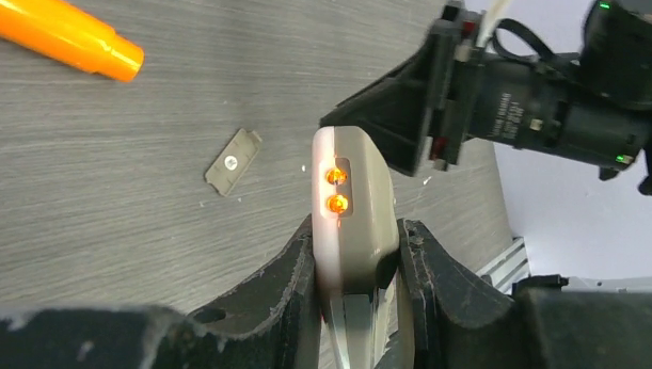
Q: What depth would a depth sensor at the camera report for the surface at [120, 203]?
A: 30.2 cm
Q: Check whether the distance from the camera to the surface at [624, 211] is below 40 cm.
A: No
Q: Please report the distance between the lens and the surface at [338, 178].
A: 11.6 cm
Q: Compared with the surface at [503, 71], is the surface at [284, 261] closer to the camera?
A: Yes
